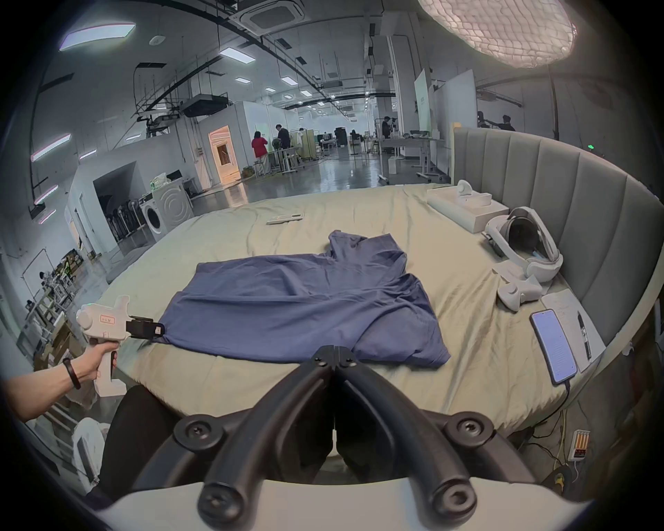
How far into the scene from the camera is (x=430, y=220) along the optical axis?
62.1 centimetres

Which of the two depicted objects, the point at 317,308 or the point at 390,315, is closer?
the point at 390,315

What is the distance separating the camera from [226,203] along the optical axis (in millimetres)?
3743

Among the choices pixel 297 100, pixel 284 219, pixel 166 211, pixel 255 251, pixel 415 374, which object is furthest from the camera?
pixel 297 100

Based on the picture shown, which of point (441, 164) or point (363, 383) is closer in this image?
point (363, 383)

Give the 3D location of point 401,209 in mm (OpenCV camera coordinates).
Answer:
(273, -222, 726)

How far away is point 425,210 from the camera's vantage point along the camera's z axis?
69.1 cm

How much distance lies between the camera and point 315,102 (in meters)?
5.366

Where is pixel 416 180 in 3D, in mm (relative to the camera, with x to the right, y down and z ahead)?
(1422, -1429, 2925)

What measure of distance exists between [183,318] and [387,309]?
0.474m

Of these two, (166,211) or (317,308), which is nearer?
(317,308)

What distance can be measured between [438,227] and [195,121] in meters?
9.246

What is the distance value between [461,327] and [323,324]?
0.245 metres

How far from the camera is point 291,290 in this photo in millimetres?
424

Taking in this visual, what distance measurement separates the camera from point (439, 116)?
2731 mm

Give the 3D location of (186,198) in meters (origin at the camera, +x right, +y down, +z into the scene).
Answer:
(-2.203, -1.014, 2.340)

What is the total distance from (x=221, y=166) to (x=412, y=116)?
22.607 ft

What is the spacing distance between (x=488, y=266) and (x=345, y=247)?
38.0 cm

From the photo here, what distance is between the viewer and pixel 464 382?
0.213 m

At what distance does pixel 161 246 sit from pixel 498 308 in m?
1.525

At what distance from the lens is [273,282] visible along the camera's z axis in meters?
0.464

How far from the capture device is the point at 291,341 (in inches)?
12.52

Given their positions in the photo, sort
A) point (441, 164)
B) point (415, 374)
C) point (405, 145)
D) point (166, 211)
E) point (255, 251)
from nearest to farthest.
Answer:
point (415, 374)
point (255, 251)
point (166, 211)
point (405, 145)
point (441, 164)
